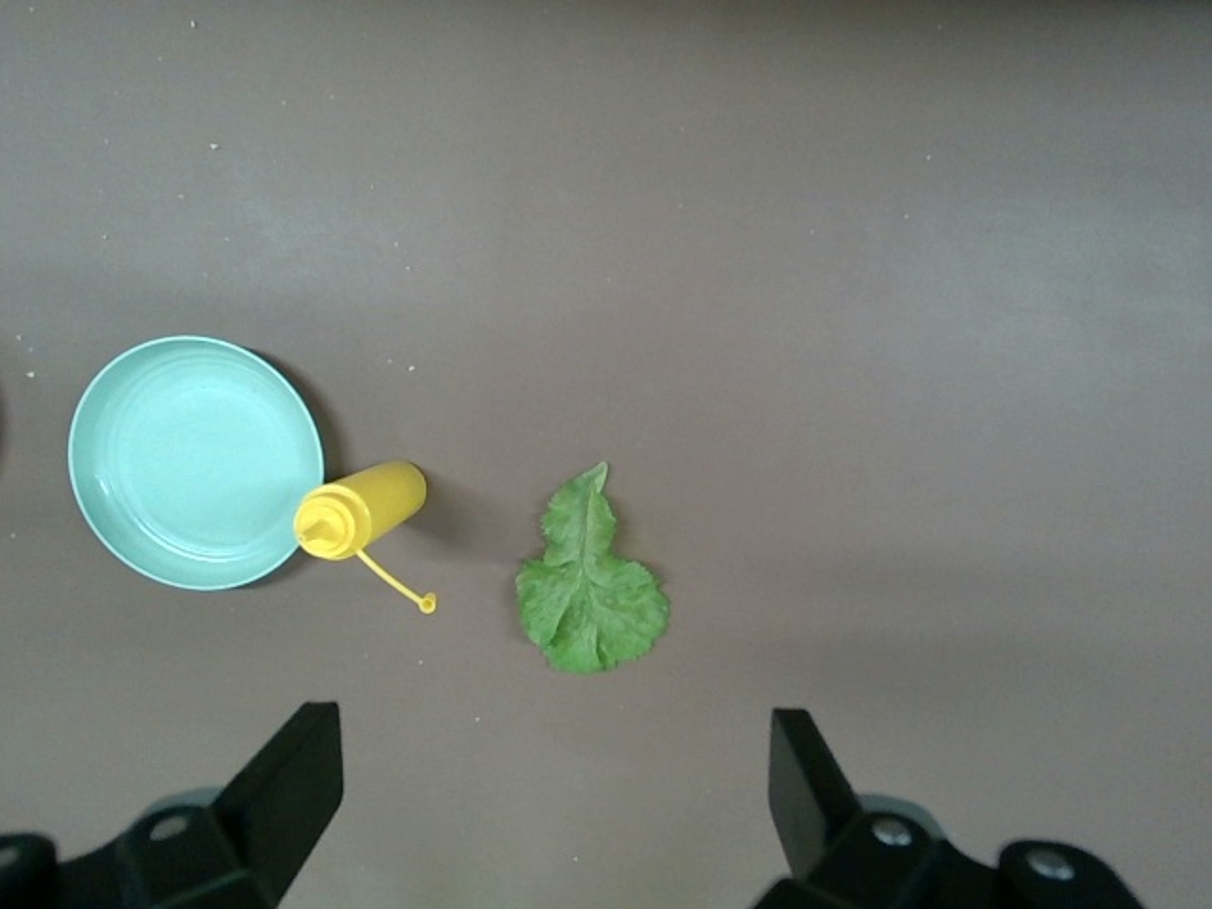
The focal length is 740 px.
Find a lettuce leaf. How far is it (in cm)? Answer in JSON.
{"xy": [588, 588], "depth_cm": 58.5}
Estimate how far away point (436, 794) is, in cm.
62.4
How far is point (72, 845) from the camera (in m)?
0.631
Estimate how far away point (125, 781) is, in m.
0.624
